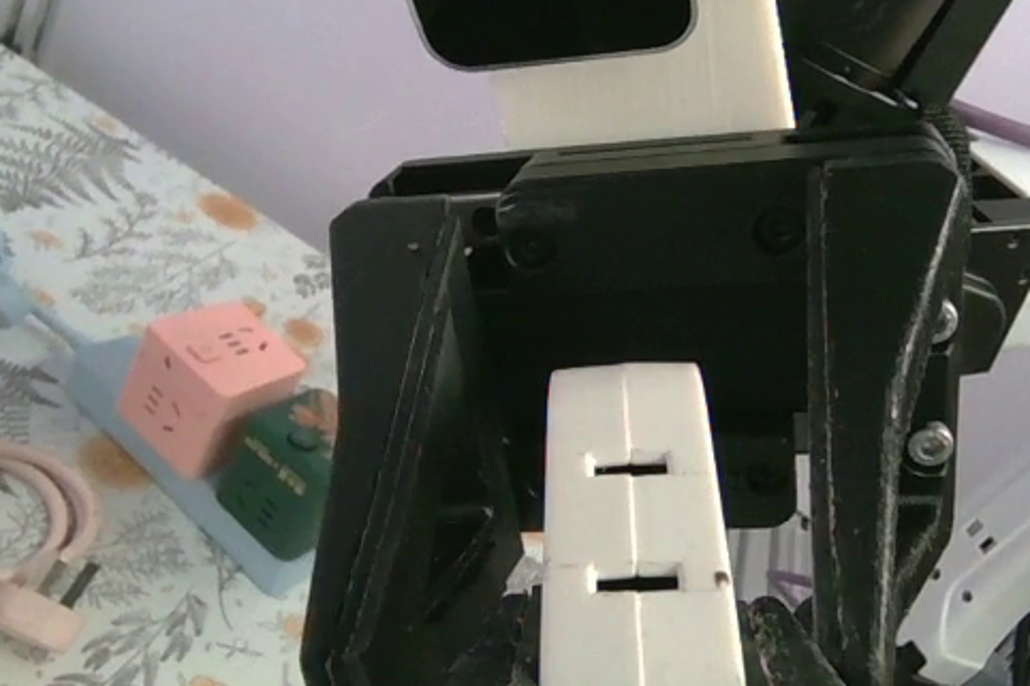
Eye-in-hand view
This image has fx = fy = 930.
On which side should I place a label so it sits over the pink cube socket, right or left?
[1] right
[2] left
2
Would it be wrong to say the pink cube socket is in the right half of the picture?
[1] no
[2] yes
2
